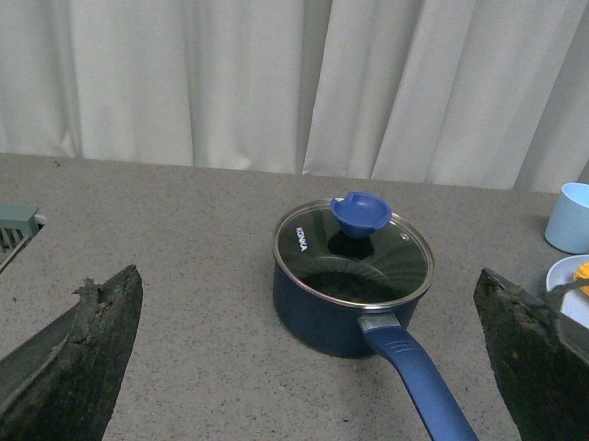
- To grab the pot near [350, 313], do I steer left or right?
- Right
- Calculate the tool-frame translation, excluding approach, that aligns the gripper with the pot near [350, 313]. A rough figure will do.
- Right 6cm / down 19cm
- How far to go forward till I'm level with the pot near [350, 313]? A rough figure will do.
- ~18cm
